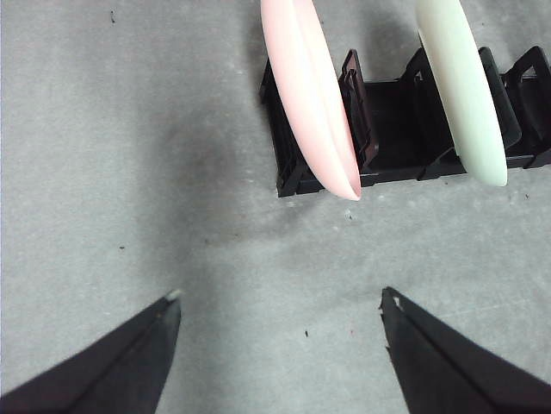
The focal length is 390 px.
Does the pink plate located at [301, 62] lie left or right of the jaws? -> right
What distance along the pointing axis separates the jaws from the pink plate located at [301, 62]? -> 15.6 cm
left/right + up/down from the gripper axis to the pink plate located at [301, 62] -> 1.1 cm to the right, then 7.0 cm up
